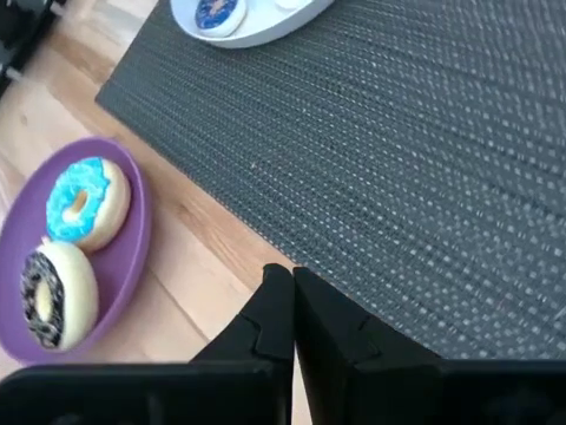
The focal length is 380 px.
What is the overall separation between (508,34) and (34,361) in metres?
0.392

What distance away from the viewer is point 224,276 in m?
0.260

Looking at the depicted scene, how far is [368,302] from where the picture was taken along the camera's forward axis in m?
0.215

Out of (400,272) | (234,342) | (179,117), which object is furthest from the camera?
(179,117)

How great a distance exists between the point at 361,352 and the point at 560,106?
0.683 feet

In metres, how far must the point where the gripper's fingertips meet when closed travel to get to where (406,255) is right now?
0.123

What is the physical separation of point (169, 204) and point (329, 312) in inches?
9.83

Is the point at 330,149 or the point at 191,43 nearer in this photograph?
the point at 330,149

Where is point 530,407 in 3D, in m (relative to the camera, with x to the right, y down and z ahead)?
(0.024, 0.019, 0.038)

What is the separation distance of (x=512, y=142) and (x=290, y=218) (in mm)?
130

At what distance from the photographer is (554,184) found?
0.196 metres

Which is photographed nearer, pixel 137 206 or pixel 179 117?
pixel 137 206

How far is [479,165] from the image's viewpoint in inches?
8.38

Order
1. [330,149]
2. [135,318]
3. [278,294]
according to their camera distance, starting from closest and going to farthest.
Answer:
[278,294] < [330,149] < [135,318]

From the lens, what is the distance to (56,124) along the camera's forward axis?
1.378 feet

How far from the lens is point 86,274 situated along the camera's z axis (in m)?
0.264

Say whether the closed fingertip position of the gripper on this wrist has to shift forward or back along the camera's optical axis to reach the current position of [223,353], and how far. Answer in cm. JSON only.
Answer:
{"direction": "back", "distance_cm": 5.0}

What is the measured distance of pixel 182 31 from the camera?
36.8cm

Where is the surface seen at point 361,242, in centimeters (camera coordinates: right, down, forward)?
(4.5, 1.8, 22.7)

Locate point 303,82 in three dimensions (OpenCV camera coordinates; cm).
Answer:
(1.5, -9.5, 28.3)

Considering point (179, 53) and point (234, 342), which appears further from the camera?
point (179, 53)

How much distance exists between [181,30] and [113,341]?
29.2 centimetres

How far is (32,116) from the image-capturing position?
45.1 centimetres

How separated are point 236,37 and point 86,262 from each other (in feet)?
0.673

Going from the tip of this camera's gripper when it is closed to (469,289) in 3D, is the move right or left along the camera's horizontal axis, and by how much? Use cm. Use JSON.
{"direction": "right", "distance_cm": 9.0}

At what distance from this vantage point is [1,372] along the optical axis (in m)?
0.329

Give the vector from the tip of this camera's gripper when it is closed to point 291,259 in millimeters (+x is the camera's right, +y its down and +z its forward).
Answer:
(2, 10, 133)
